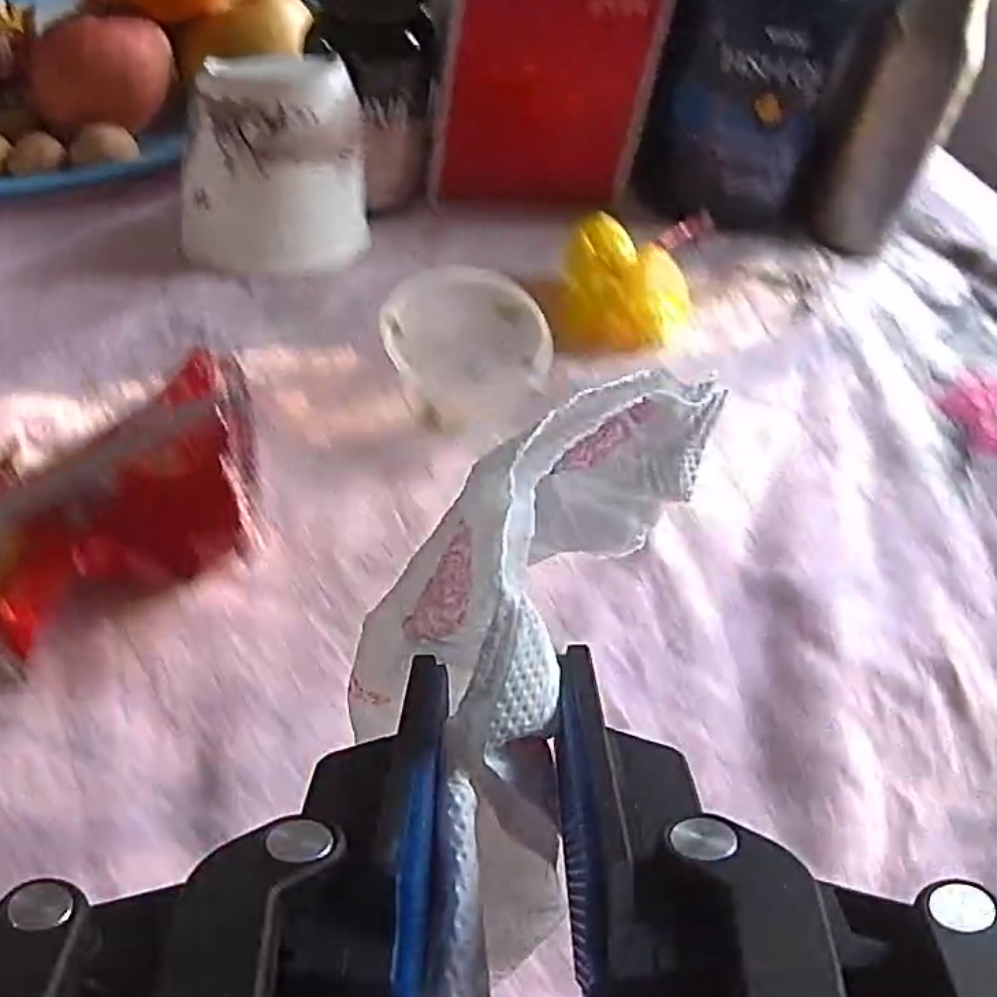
When the wrist drifts left in the image from above the white cup, is it going toward or away from the yellow toy?
away from
Would the yellow toy need a longer hook than the red snack wrapper to pull it in to the camera?
yes
In the image, which direction should the white cup be nudged to increase its distance from the red snack wrapper, right or left?
right
To slide the yellow toy away from the red snack wrapper, which way should I push it, right or left, from the camera's view?
right
From which side should air be blown at the fruit plate seen at x=90, y=167 to move it away from the photo's middle, right or left?
right
On which side should I place a label so it sits over the fruit plate seen at x=90, y=167, right or left?
left
